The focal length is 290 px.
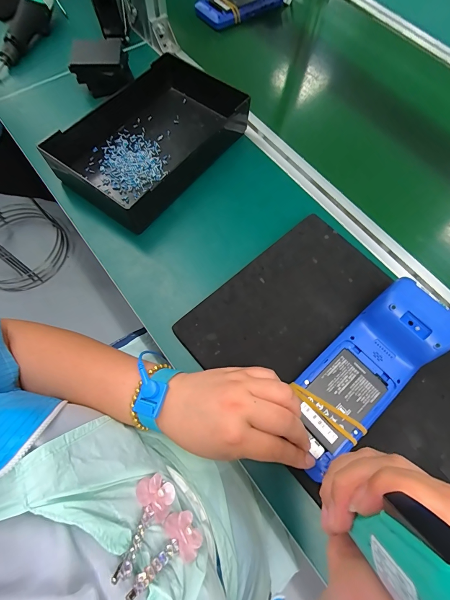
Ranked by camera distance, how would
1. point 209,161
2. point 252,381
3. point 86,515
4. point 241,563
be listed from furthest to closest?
point 209,161 → point 241,563 → point 252,381 → point 86,515

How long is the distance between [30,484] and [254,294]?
26.4cm

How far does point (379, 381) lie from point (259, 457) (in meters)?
0.150

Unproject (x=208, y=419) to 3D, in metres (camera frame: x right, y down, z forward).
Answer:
(-0.014, 0.102, 0.248)

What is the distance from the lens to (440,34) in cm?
84.4

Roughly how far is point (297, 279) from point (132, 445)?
10.21 inches

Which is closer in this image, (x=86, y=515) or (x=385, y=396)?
(x=86, y=515)

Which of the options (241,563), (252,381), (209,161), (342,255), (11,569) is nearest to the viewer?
(11,569)

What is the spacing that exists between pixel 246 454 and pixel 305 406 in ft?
0.270

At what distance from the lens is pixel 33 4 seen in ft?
1.717

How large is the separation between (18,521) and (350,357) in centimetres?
30.2

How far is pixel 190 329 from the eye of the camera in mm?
339

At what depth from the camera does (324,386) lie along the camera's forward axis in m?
0.300

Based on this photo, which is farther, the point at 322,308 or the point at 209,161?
the point at 209,161

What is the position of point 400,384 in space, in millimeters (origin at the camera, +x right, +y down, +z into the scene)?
(182, 87, 303)

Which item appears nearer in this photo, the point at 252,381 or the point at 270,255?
the point at 252,381

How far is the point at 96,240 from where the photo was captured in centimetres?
38.8

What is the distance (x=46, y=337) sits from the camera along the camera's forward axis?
332 millimetres

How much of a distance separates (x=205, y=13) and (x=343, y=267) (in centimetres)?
60.0

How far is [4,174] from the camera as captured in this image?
2.350 feet

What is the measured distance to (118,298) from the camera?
1165mm

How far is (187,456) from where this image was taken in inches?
13.00

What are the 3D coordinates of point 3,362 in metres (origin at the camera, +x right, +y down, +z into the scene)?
(-0.218, 0.062, 0.288)
